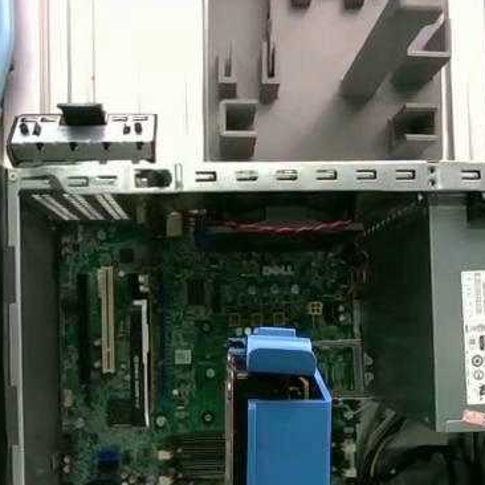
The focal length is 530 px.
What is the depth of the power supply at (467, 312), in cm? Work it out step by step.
True span ≈ 13.5 cm
Edge pixels: (467, 196), (467, 428)
Span in the image = 428 - 196 = 232 px
Distance = focal length · true span / span in the image = 530 · 13.5 / 232 = 30.8 cm
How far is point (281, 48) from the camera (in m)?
0.455
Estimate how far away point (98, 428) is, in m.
0.429
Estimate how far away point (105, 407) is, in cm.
42.9
